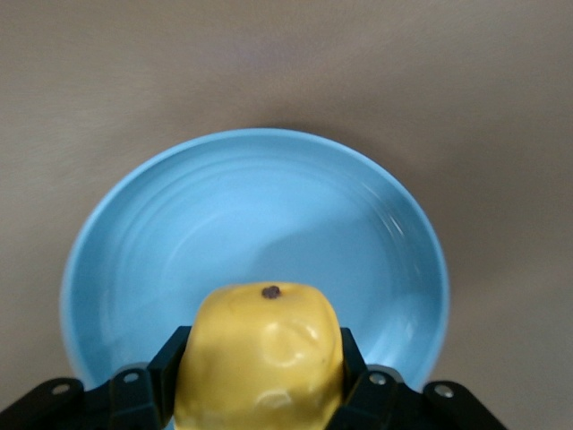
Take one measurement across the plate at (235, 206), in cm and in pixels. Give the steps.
Physical size ≈ 19.6 cm
Edges: (68, 259), (443, 258)
Size in the image = √((443 − 68)² + (259 − 258)²) = 375 px
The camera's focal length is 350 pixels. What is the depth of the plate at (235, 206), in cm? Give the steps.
Depth = focal length × physical size / size in the image = 350 × 19.6 / 375 = 18.3 cm
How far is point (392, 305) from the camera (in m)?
0.202
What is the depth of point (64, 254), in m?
0.197
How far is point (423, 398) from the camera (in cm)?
10.7
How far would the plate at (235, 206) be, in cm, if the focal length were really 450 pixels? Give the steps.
Depth = focal length × physical size / size in the image = 450 × 19.6 / 375 = 23.5 cm
